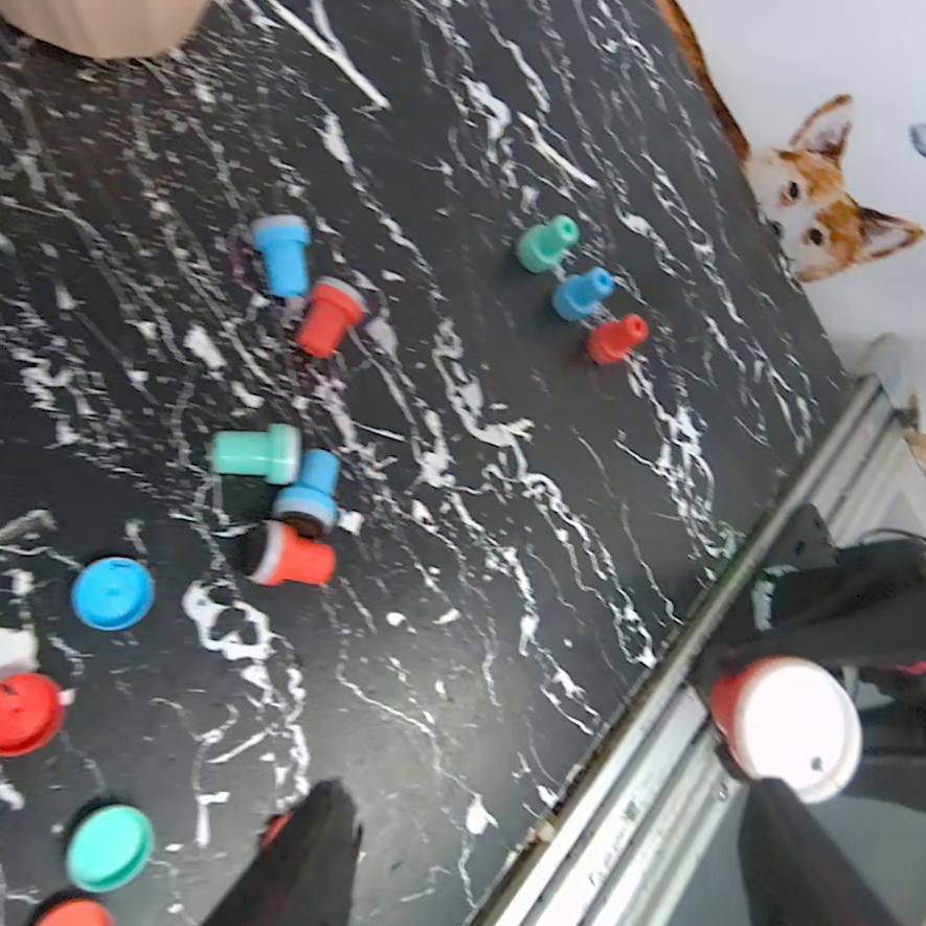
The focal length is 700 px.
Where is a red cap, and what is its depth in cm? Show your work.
Position in the image: (16, 720)
Opposite edges: (6, 678), (30, 751)
Span in the image = sqrt((30 - 6)**2 + (751 - 678)**2) = 77 px
Physical span ~ 2.7 cm
Distance from the camera = focal length * physical span / span in the image = 700 * 2.7 / 77 = 24.5 cm
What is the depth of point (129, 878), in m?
0.265
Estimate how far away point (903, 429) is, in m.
0.721
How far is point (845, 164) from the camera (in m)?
0.652
